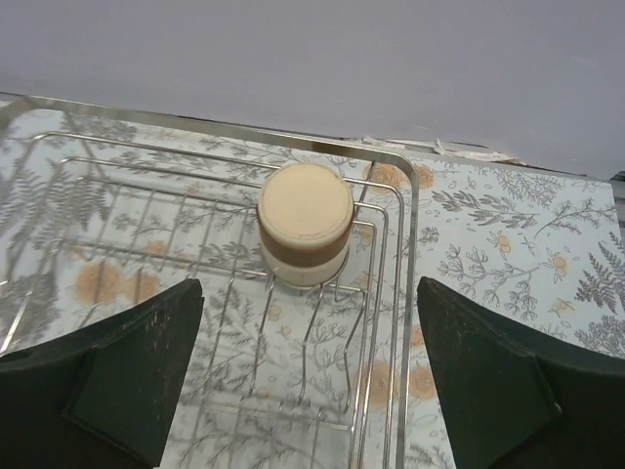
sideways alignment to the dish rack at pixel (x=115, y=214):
19 cm to the left.
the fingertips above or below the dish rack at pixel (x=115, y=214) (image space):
Below.
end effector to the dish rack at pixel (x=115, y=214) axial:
17 cm.
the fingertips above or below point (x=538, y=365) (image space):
Above.
